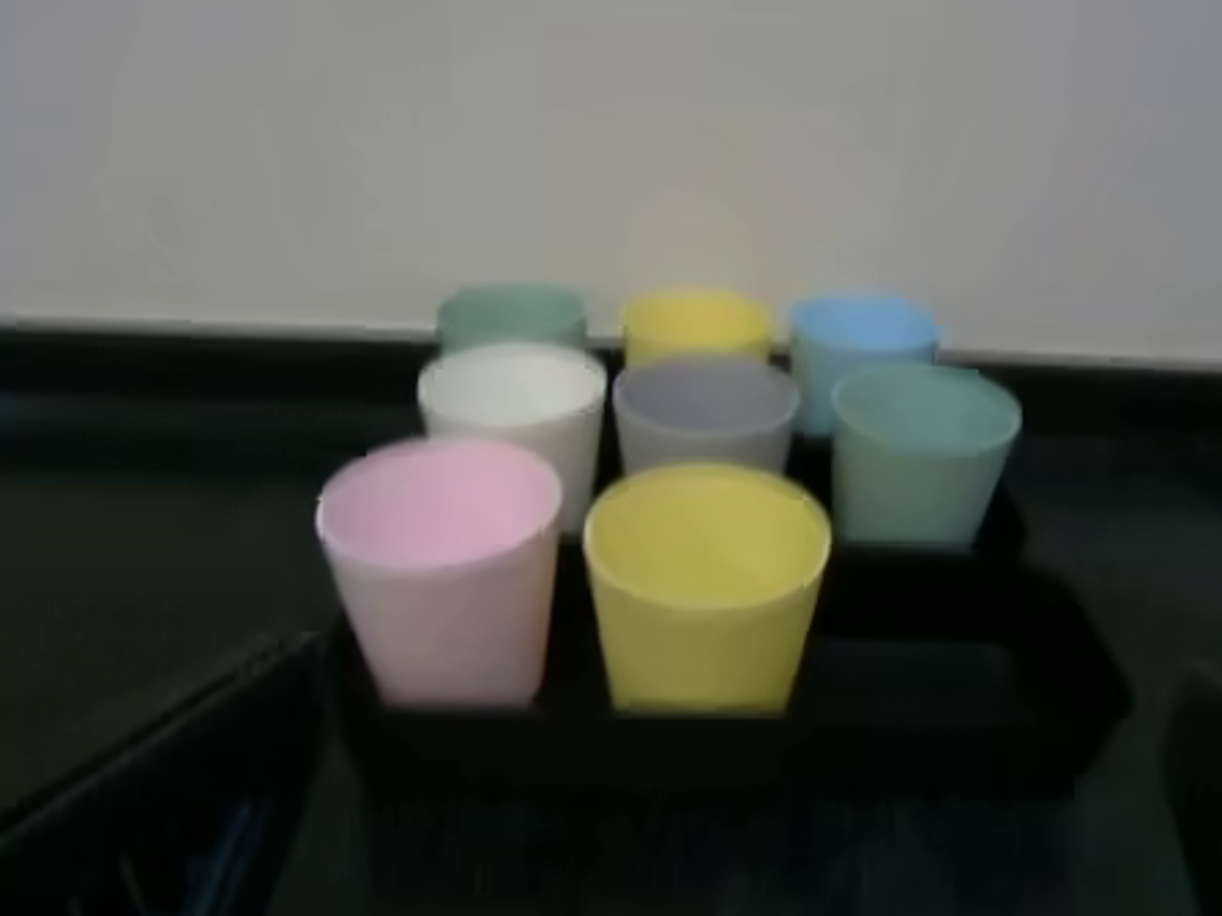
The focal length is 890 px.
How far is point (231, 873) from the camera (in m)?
0.08
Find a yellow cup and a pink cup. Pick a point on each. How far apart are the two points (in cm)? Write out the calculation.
Yellow cup: at (706, 534), depth ≈ 30.5 cm
Pink cup: at (438, 507), depth ≈ 30.1 cm
Difference in the image plane ≈ 9.1 cm
Depth difference = 30.5 - 30.1 = 0.4 cm
Distance = sqrt(difference in the image plane^2 + depth difference^2) = sqrt(9.1^2 + 0.4^2) = 9.1 cm
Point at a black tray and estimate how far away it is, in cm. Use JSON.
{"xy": [963, 693], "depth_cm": 33.1}
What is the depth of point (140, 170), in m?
0.46
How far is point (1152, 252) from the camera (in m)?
0.48
